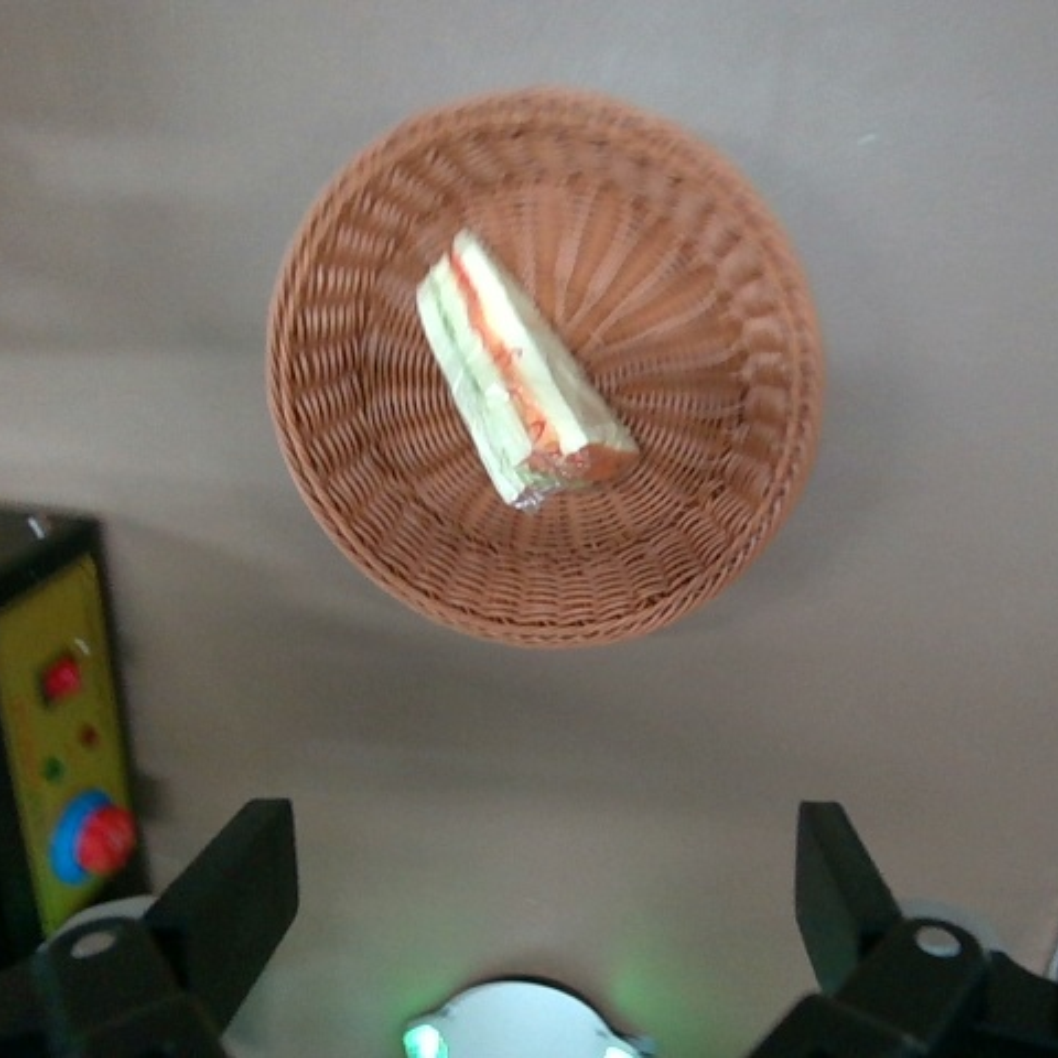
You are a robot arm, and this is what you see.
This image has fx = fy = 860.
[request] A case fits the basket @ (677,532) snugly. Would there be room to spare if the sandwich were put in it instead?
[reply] yes
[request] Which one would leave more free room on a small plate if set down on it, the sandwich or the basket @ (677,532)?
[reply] the sandwich
